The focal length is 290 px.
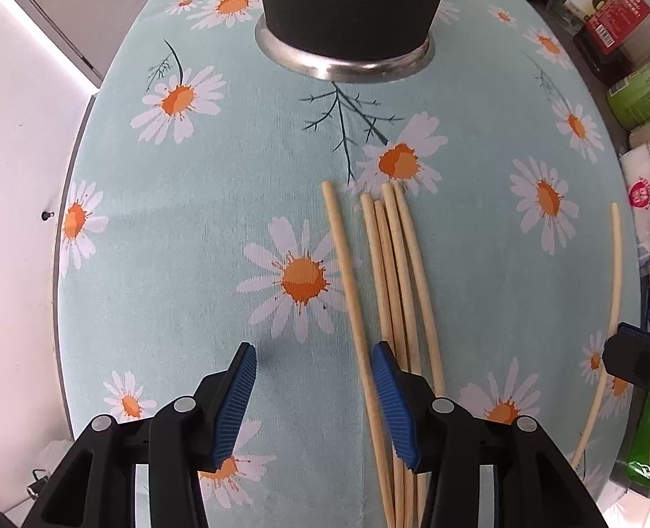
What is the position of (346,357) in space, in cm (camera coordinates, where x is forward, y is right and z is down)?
(12.7, 1.0, 4.2)

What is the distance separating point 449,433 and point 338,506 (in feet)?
0.333

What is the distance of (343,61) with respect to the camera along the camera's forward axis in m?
0.138

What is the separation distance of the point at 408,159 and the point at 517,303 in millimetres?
95

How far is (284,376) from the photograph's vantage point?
12.5 cm

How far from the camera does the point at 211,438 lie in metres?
0.064

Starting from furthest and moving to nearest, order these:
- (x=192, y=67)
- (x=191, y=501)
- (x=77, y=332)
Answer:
(x=192, y=67)
(x=77, y=332)
(x=191, y=501)

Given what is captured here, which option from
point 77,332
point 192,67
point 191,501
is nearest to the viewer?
point 191,501

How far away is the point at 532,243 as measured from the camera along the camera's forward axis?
136 mm

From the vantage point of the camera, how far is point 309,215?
135 mm

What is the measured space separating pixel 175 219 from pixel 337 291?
3.45 inches

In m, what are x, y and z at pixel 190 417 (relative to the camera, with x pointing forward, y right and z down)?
(0.067, -0.037, 0.042)

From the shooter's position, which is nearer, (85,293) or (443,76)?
(85,293)

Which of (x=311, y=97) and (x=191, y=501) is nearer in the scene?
(x=191, y=501)

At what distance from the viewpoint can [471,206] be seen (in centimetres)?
13.8

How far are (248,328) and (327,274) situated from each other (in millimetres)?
43

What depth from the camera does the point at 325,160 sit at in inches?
5.45

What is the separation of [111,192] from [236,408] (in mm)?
139

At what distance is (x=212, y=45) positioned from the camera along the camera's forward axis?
0.149 m

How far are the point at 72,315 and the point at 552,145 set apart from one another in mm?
328

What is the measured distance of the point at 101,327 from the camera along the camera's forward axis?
4.91 inches

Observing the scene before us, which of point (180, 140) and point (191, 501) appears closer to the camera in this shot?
point (191, 501)

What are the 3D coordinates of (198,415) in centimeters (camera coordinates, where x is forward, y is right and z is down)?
(7.0, -3.6, 4.3)
